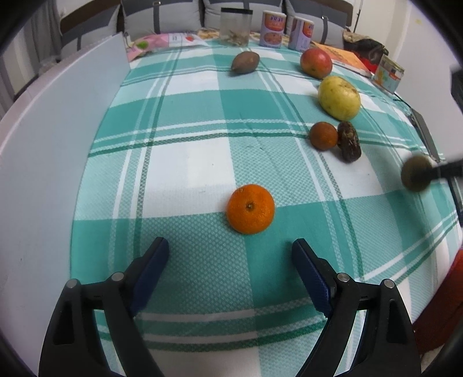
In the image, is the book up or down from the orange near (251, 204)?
up
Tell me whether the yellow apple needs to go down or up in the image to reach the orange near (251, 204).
down
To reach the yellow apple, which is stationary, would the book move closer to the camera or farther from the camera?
closer
